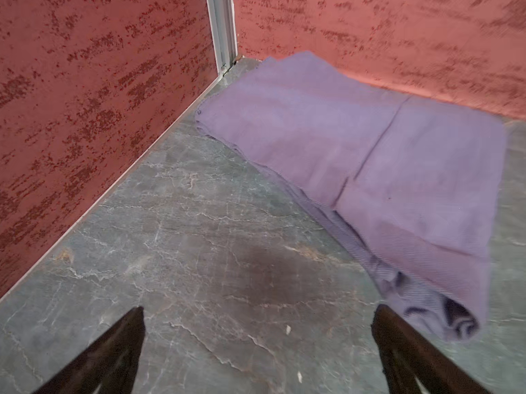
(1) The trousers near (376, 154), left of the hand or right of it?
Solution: Hmm, right.
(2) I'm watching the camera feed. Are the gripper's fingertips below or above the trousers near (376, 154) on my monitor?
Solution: The gripper's fingertips appear below the trousers near (376, 154) in the photo.
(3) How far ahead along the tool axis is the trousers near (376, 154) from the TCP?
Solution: 8.4 inches or so.
